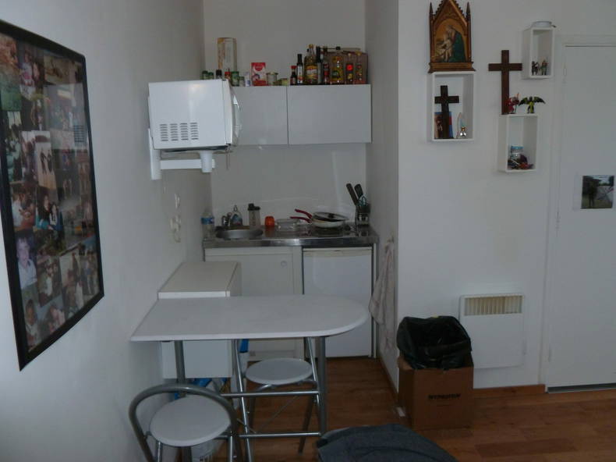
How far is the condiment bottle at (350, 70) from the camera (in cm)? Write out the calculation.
Edges: (350, 52), (350, 84)
Actual span ≈ 22.9 cm
Apparent span = 84 - 52 = 32 px
Focal length ≈ 500 px
Depth = focal length · actual span / apparent span = 500 · 22.9 / 32 = 357.8 cm
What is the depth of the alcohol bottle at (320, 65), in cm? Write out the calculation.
Edges: (318, 45), (320, 84)
Actual span ≈ 27.6 cm
Apparent span = √((320 - 318)² + (84 - 45)²) = 39 px
Depth = focal length · actual span / apparent span = 500 · 27.6 / 39 = 353.8 cm
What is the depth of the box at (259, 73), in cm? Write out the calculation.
Edges: (258, 62), (258, 86)
Actual span ≈ 17.1 cm
Apparent span = 86 - 62 = 24 px
Depth = focal length · actual span / apparent span = 500 · 17.1 / 24 = 356.2 cm
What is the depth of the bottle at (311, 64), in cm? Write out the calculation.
Edges: (311, 44), (311, 84)
Actual span ≈ 29.2 cm
Apparent span = 84 - 44 = 40 px
Depth = focal length · actual span / apparent span = 500 · 29.2 / 40 = 365.0 cm
